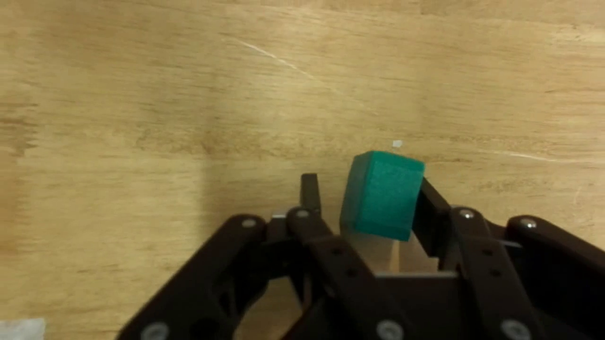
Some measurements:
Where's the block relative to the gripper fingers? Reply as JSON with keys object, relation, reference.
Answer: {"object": "block", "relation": "between", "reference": "gripper fingers"}
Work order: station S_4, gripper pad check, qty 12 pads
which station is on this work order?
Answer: The work order is for station S_4.
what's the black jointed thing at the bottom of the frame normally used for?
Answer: gripping and holding objects
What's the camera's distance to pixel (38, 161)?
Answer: Around 0.162 m
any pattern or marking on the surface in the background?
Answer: wood grain with light scratches
